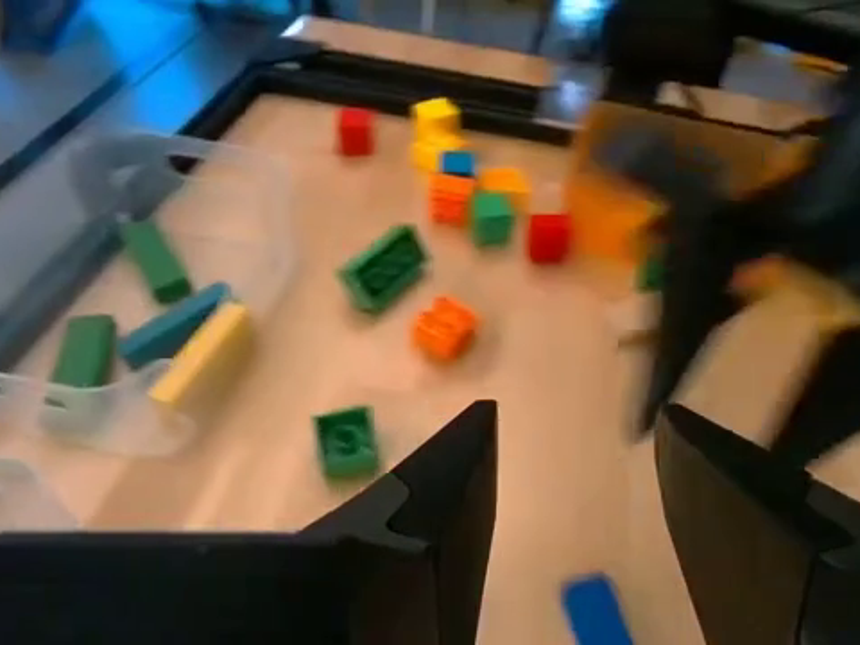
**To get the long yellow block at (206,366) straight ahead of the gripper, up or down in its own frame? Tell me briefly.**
It's down.

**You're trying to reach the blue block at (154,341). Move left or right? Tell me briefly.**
It's left for the blue block at (154,341).

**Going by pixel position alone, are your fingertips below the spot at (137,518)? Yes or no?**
No.

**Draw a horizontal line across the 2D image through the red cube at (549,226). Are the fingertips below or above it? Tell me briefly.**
The fingertips appear below the red cube at (549,226) in the 2D image.

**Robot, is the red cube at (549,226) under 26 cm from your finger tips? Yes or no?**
No

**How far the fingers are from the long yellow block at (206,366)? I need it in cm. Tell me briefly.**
Close to 29.8 cm.

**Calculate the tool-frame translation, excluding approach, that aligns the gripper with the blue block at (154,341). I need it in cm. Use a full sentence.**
It's 22.8 cm to the left and 7.3 cm down in the gripper's frame.

